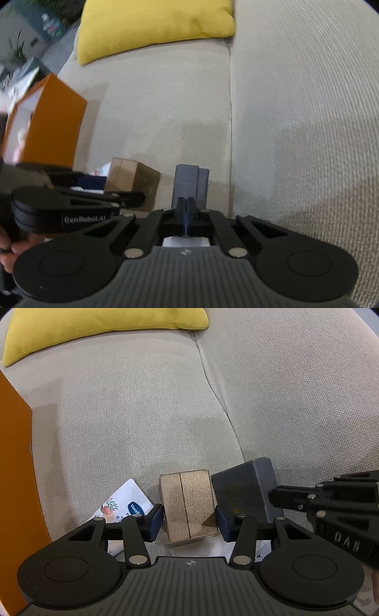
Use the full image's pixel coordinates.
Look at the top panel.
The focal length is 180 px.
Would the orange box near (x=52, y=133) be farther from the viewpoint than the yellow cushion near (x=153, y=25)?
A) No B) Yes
A) No

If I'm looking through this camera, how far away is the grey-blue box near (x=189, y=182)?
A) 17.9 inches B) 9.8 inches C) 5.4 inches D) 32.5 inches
C) 5.4 inches

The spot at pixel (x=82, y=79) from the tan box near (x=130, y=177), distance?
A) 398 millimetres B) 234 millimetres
A) 398 millimetres

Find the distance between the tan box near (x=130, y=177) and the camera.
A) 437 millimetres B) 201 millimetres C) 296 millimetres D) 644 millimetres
B) 201 millimetres

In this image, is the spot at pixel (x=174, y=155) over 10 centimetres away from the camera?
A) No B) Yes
B) Yes

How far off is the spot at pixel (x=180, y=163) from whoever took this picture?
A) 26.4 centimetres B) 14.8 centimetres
A) 26.4 centimetres

